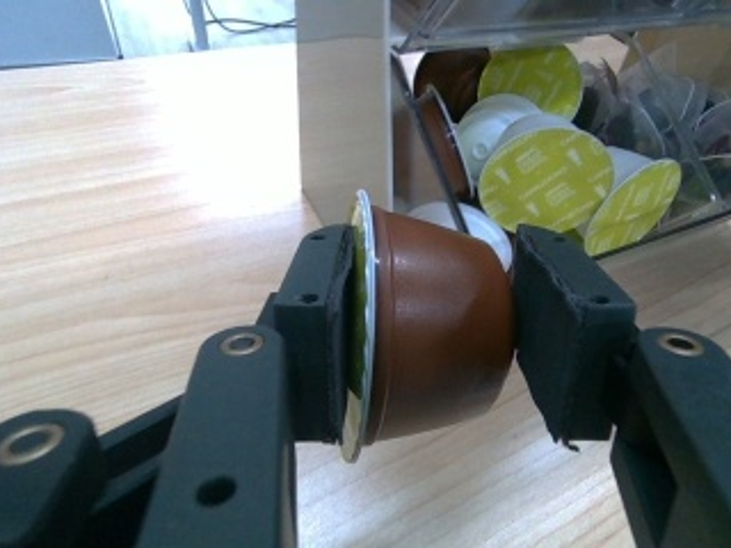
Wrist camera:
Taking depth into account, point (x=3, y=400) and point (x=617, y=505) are 0.25 m apart.
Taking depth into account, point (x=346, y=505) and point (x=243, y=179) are 0.20 m apart.
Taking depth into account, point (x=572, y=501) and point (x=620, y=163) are 0.14 m apart.
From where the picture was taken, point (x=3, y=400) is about 0.21 m away.
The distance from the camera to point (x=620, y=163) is 0.20 m.
